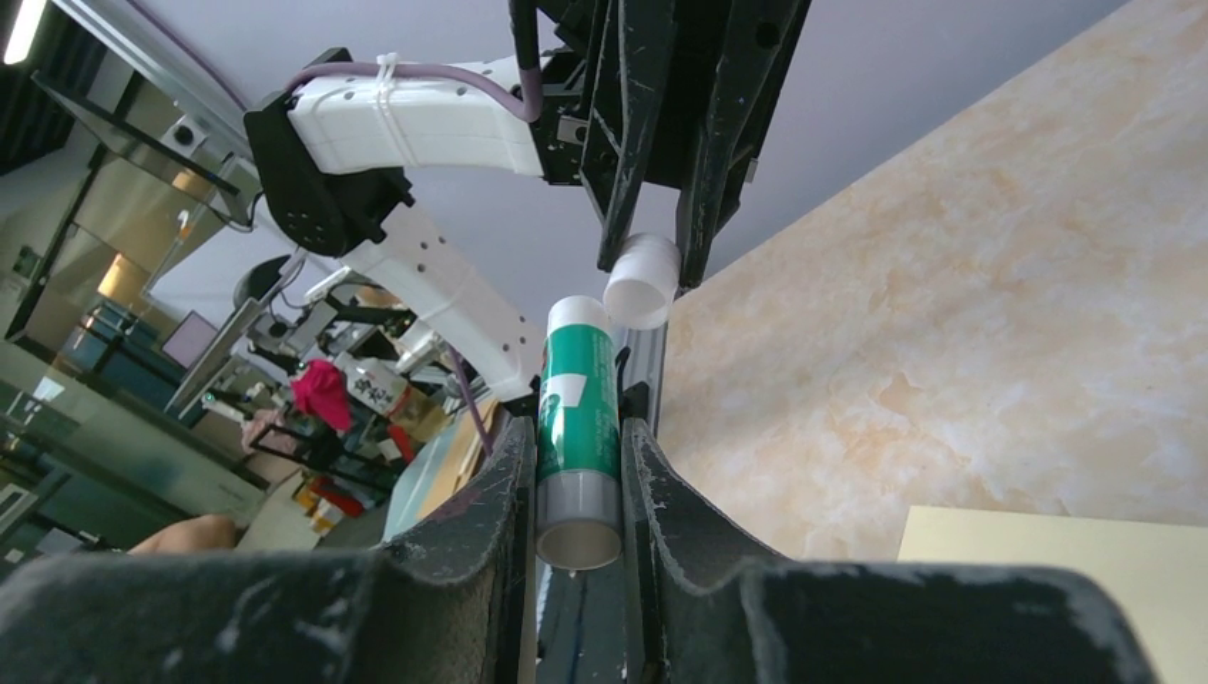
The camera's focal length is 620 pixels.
Input: What is the real-world size of the small white cap at [643, 278] at its longest? Report lengths in cm.
Output: About 2.7 cm.
Input: How wide do my fingers need to spread to hold the small white cap at [643, 278]? Report lengths in cm.
Output: Best guess: 1.8 cm.
Input: Which is farther away in this picture, the small white cap at [643, 278] or the glue stick?
Output: Farther: the small white cap
